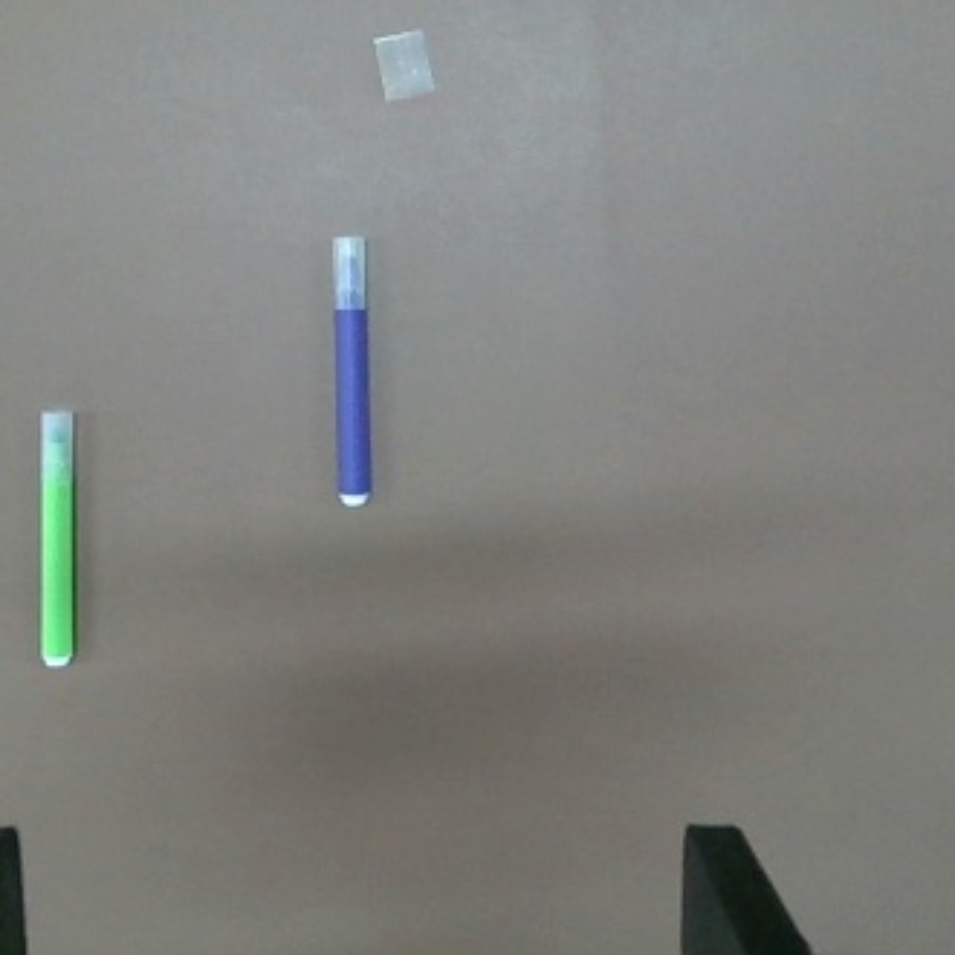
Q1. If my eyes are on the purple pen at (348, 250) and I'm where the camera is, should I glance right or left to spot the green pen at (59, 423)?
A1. left

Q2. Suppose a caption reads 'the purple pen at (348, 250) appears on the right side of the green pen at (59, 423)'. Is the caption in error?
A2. no

